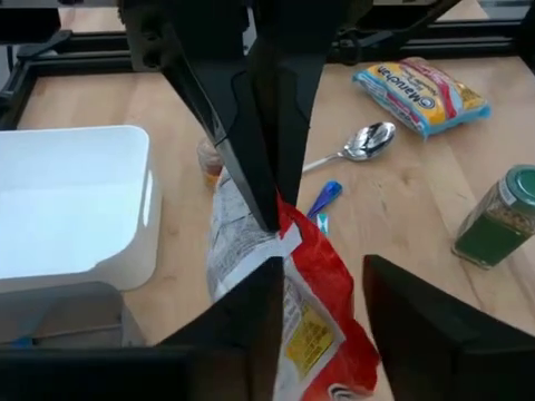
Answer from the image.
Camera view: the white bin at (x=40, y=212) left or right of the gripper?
Left.

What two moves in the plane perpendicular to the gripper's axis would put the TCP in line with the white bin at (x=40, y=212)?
Left: 266 mm, then down: 79 mm.

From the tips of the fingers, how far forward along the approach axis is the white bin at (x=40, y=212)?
248 mm.

